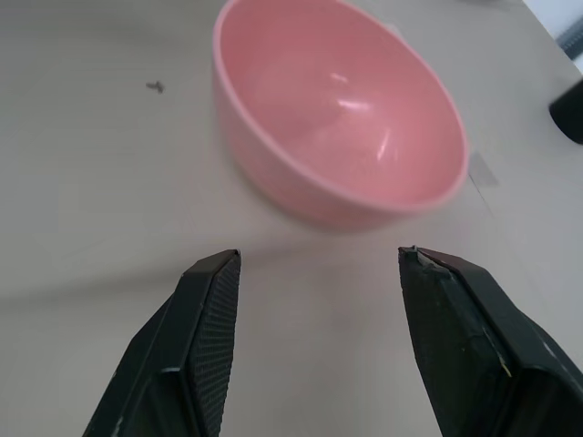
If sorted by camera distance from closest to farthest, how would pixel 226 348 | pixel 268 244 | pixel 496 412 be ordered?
pixel 496 412, pixel 226 348, pixel 268 244

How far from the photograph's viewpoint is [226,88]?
0.489 ft

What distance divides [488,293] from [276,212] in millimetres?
136

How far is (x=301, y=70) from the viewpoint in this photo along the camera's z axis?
0.223 m

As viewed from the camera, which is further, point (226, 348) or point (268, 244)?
point (268, 244)

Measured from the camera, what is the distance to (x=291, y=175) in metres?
0.143

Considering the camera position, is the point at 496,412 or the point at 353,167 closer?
the point at 496,412

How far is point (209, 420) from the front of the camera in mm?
67

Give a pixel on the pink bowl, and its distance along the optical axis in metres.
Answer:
[342,109], 0.237 metres

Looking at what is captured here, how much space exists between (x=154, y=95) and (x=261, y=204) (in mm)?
84

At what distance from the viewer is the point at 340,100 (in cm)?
23.6

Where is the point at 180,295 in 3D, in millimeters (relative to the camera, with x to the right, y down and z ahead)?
(-21, 15, 72)

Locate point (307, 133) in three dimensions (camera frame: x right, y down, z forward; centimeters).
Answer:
(1.2, -5.2, 22.0)

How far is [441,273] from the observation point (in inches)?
2.99

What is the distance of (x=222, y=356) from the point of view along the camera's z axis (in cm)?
7.7

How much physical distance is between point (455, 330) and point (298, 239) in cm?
12.6

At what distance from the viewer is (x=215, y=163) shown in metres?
0.193
